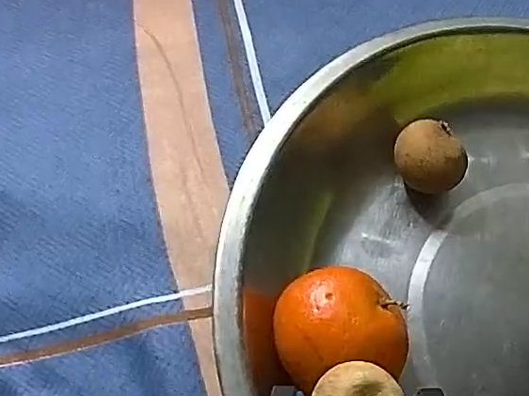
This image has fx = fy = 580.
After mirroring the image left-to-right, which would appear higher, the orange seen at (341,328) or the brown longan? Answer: The brown longan
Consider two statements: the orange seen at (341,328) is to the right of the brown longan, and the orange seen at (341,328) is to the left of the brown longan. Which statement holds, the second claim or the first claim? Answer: The second claim
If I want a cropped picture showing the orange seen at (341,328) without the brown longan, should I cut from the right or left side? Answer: Right
